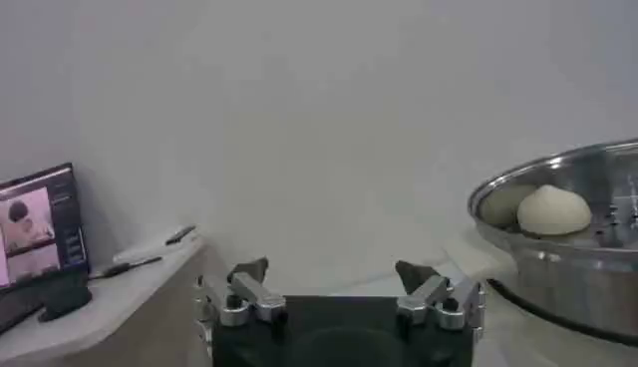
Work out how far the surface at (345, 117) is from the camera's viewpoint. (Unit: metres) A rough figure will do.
0.69 metres

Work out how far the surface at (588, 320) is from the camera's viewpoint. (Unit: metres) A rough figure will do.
0.24 metres

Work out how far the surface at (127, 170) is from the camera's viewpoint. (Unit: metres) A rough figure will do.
0.77 metres

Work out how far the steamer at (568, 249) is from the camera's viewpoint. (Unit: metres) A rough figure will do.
0.24 metres

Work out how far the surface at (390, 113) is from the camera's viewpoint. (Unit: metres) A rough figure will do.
0.68 metres

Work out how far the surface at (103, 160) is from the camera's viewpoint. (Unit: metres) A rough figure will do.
0.77 metres

